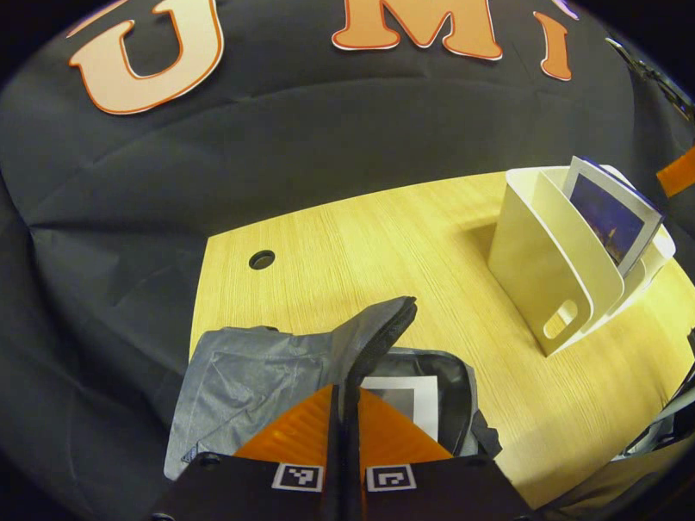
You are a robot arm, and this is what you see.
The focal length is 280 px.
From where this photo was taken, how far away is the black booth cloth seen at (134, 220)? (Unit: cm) Somewhere near 50.3 cm.
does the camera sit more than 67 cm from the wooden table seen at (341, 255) Nope
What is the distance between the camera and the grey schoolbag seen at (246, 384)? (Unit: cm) Maybe 31.8 cm.
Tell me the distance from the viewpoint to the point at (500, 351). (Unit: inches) It's roughly 13.5 in from the lens.
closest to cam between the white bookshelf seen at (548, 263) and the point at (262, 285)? That would be the white bookshelf seen at (548, 263).
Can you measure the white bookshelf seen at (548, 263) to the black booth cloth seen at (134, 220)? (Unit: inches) 31.4 in
